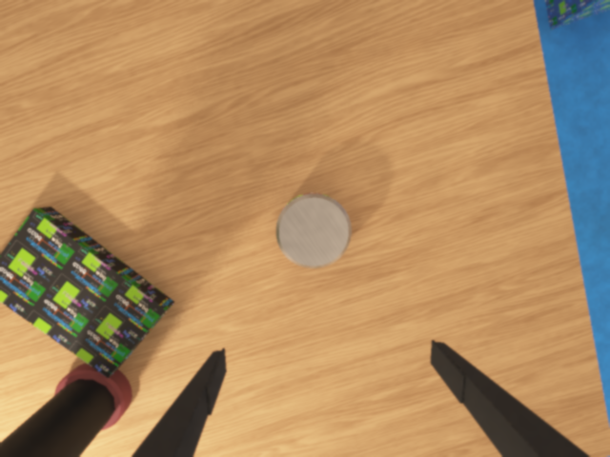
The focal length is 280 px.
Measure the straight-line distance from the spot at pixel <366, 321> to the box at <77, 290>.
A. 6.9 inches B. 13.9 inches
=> B. 13.9 inches
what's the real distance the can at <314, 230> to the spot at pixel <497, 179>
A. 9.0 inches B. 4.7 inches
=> A. 9.0 inches
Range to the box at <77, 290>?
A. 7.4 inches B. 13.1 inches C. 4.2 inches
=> B. 13.1 inches
